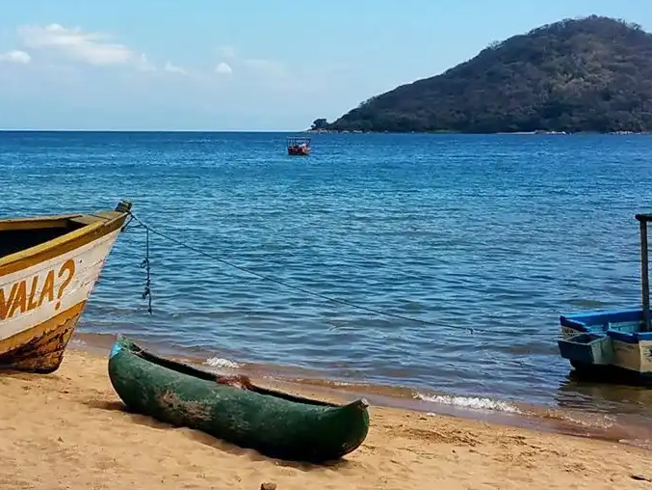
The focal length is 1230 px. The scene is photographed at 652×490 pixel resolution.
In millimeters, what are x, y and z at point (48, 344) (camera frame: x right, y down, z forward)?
(-2453, 886, 10692)

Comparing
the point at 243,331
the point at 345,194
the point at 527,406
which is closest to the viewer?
the point at 527,406

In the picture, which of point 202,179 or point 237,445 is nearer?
point 237,445

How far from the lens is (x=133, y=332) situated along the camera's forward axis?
15.1m

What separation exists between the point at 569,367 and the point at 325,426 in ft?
20.5

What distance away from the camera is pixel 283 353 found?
45.6 ft

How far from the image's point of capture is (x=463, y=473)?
8.52 metres

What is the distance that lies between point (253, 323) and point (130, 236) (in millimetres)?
12464

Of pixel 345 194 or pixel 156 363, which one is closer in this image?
pixel 156 363

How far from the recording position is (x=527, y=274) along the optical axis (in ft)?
71.5

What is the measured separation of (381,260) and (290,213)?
43.3 feet

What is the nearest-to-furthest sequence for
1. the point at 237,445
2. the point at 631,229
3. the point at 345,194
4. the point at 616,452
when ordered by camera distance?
the point at 237,445 → the point at 616,452 → the point at 631,229 → the point at 345,194

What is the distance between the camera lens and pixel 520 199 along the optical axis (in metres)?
45.7

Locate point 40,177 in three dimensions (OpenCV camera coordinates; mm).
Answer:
(-14977, -3532, 63461)

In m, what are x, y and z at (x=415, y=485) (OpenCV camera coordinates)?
(0.56, 1.53, 7.95)

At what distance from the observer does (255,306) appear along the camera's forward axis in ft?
56.0

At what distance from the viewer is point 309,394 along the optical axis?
11680 mm

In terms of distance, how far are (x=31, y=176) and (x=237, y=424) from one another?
58.3 meters

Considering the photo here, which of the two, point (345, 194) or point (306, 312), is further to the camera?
point (345, 194)

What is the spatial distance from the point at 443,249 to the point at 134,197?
77.7 ft

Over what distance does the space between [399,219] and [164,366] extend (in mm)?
25203

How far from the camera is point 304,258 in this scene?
2368 cm

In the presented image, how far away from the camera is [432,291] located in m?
19.3
